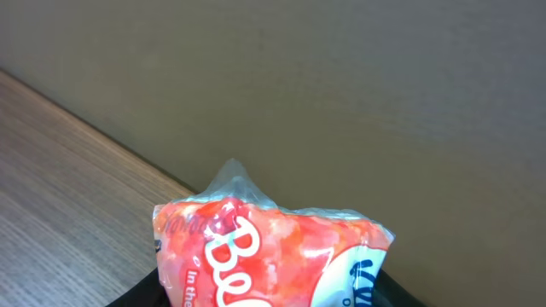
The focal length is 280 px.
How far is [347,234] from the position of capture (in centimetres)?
6.7

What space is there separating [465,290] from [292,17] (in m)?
0.21

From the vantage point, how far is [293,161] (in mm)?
213

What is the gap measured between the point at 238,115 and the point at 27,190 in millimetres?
206

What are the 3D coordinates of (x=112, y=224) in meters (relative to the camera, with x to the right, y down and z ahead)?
(-0.136, 0.062, 0.237)

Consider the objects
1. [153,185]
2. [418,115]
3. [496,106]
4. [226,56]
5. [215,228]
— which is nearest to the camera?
[215,228]

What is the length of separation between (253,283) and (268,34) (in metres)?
0.15

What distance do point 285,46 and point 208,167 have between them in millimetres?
145

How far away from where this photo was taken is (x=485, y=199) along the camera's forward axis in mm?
154

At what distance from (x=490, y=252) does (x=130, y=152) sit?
1.098 ft

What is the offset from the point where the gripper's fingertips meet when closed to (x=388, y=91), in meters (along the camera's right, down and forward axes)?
(0.066, -0.069, 0.060)

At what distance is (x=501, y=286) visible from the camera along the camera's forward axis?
0.563ft

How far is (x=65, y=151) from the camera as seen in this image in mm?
293

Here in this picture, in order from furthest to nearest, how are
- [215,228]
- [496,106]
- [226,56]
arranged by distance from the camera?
[226,56]
[496,106]
[215,228]

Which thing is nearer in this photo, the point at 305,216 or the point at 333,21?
the point at 305,216

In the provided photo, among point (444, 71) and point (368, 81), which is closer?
point (444, 71)

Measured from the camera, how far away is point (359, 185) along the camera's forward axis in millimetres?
192

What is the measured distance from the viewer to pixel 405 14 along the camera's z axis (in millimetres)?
134

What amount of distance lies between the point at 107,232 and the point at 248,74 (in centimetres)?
17.6

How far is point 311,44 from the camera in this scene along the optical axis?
0.16m

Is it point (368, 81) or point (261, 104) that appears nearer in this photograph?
point (368, 81)

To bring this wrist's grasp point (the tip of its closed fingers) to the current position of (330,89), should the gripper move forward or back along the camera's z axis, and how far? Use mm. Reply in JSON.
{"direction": "forward", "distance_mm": 76}

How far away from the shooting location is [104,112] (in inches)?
12.74

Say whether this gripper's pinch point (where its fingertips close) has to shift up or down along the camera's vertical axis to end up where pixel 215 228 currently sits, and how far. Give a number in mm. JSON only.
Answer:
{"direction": "up", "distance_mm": 17}

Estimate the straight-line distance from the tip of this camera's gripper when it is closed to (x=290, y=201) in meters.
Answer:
0.14

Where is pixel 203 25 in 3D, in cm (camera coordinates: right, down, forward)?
(-4.8, -9.1, 19.7)

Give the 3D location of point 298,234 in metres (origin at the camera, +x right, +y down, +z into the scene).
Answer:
(0.007, 0.020, 0.067)
